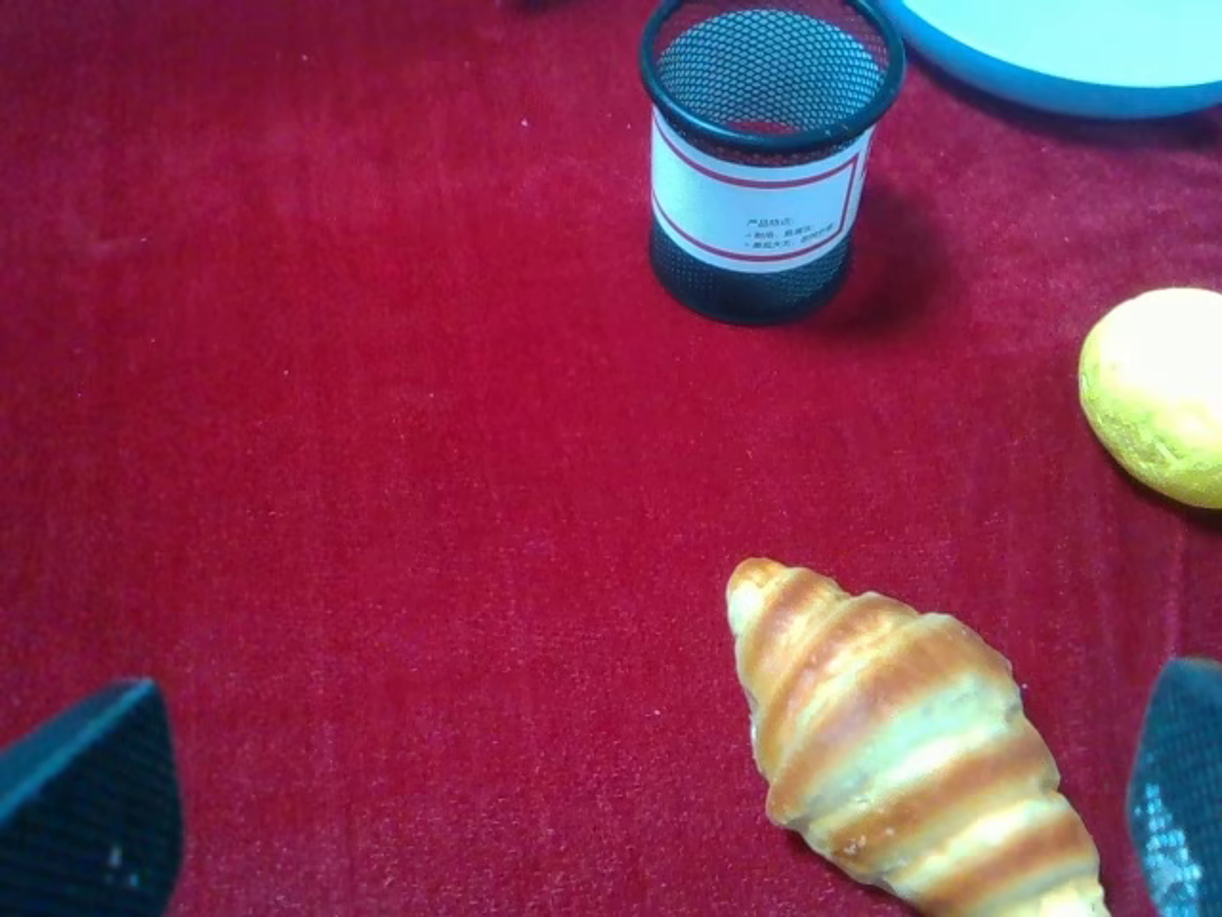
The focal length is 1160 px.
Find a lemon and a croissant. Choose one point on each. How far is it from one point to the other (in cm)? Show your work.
Lemon: pixel (1152, 354), depth ≈ 39.2 cm
Croissant: pixel (898, 749), depth ≈ 32.0 cm
Difference in the image plane ≈ 15.3 cm
Depth difference = 39.2 - 32.0 = 7.2 cm
Distance = sqrt(difference in the image plane^2 + depth difference^2) = sqrt(15.3^2 + 7.2^2) = 16.9 cm
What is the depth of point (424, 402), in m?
0.442
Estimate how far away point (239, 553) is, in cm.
41.1
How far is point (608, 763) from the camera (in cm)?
36.8
